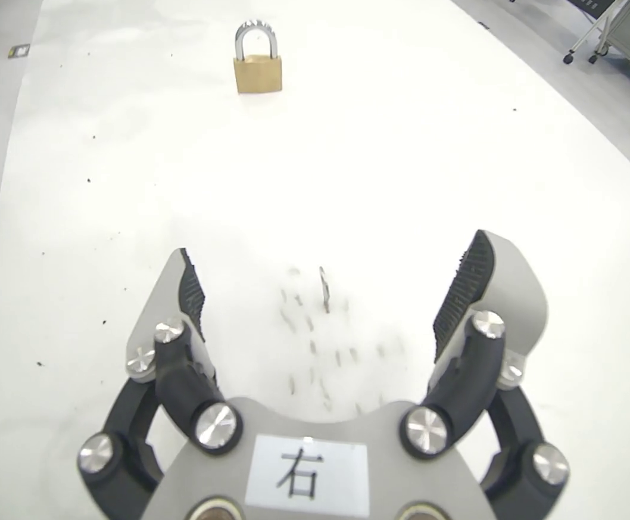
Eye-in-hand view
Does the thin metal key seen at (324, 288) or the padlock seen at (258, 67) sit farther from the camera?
the padlock

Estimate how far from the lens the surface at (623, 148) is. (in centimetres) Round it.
146 centimetres

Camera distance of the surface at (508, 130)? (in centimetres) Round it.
28 centimetres

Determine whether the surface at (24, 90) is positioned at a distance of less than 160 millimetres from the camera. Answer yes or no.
no

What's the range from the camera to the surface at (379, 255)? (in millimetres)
206 millimetres

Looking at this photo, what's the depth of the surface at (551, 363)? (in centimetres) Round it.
19 centimetres

